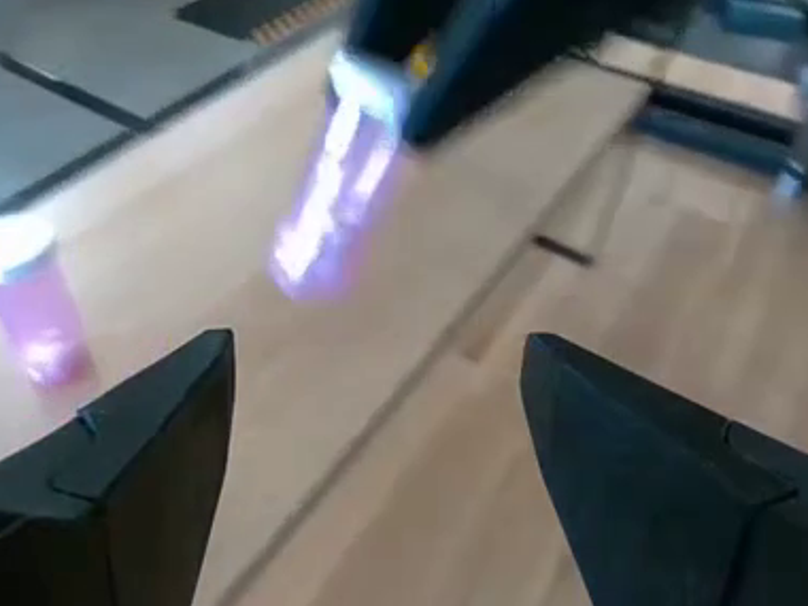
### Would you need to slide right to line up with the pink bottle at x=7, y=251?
nope

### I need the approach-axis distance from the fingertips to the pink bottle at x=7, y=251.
4.1 inches

